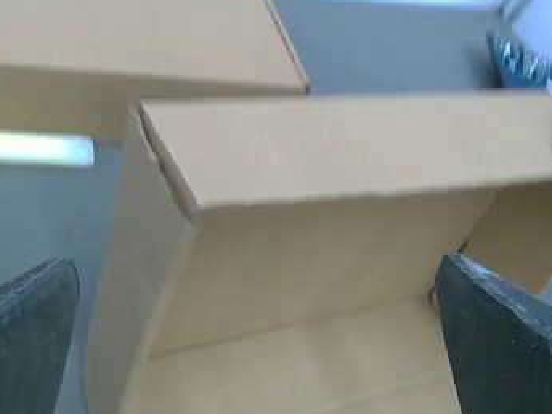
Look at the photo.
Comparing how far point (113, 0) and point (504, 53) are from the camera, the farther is point (504, 53).
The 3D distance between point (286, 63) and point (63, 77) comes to 6.9 inches.
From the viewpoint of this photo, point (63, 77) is 15.9 inches away.
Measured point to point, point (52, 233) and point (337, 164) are 9.0 inches apart.
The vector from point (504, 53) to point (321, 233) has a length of 18.9 inches.
